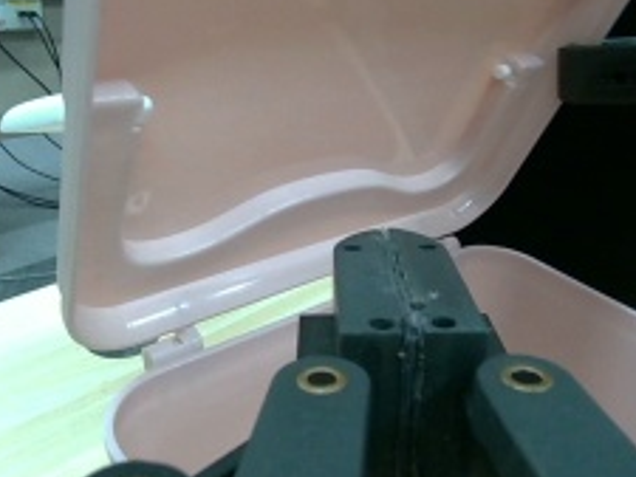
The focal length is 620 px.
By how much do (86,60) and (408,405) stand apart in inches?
4.63

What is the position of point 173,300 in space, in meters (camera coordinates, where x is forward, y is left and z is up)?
(0.212, 0.049, -0.021)

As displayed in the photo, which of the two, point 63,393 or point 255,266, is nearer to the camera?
point 255,266

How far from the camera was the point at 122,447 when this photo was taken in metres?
0.19

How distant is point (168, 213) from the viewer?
205mm

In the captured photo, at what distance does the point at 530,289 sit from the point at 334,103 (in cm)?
14.8

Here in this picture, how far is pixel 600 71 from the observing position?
24.7 centimetres

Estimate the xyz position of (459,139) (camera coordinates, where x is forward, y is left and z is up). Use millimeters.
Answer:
(283, -66, 46)

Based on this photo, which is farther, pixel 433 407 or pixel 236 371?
pixel 236 371

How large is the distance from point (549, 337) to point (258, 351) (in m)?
0.15

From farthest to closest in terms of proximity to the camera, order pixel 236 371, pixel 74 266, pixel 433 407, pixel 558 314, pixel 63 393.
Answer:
pixel 63 393 > pixel 558 314 > pixel 236 371 > pixel 74 266 > pixel 433 407

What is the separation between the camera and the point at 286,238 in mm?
240

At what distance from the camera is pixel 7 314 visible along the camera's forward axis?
1.404 ft

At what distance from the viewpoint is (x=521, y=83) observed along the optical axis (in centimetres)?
26.7

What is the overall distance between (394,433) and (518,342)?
25.9 cm

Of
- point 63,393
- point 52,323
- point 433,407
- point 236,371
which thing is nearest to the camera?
point 433,407

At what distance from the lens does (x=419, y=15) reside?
0.22 m

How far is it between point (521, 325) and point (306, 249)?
0.435 feet

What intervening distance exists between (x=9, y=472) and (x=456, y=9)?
1.005 feet

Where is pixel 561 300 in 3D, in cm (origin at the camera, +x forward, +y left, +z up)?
(29.4, -11.8, -3.0)

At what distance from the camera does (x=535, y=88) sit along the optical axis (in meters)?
0.27

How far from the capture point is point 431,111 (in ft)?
0.86

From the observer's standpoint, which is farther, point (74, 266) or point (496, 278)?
point (496, 278)
